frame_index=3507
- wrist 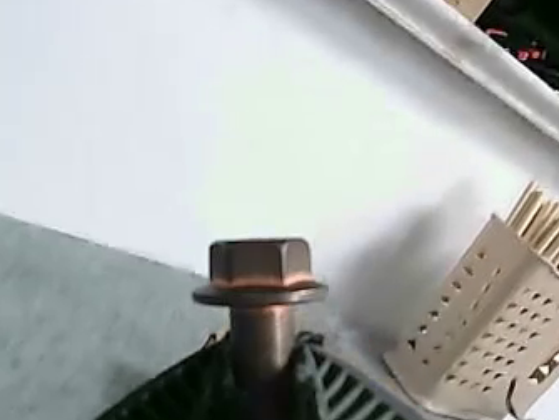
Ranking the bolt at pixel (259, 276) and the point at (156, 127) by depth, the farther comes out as the point at (156, 127).
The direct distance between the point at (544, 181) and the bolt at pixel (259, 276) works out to 26.1 inches.
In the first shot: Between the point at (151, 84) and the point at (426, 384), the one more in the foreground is the point at (151, 84).
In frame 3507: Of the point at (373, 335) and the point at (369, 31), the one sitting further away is the point at (373, 335).
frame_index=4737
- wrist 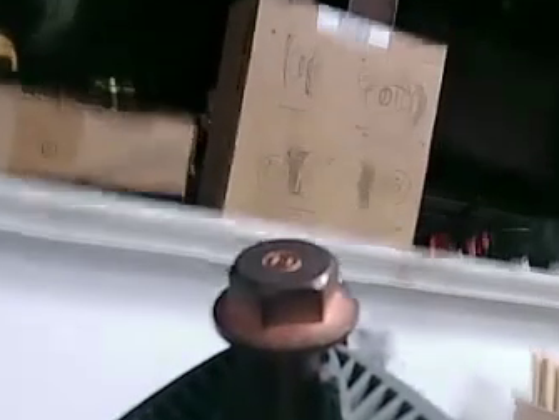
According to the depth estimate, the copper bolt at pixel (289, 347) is 4.6 inches from the camera.
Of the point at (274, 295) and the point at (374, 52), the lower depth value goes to the point at (274, 295).
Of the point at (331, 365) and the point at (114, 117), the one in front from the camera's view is the point at (331, 365).
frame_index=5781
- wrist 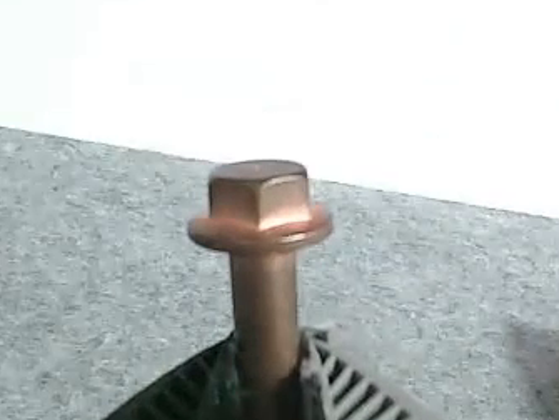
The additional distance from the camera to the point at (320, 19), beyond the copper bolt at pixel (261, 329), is 13.0 inches.
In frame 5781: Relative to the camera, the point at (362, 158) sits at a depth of 19.2 inches.
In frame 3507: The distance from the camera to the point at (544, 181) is 28.5 inches.
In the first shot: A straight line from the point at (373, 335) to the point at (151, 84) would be 13.4 inches long.
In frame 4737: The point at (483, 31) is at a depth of 48.6 inches.
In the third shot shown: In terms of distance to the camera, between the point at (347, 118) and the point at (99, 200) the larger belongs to the point at (347, 118).
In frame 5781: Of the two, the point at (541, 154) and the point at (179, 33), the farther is the point at (541, 154).
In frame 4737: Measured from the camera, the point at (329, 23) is 31.4 inches away.
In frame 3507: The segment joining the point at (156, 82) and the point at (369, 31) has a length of 6.3 inches.
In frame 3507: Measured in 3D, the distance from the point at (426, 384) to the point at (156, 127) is 12.4 inches.
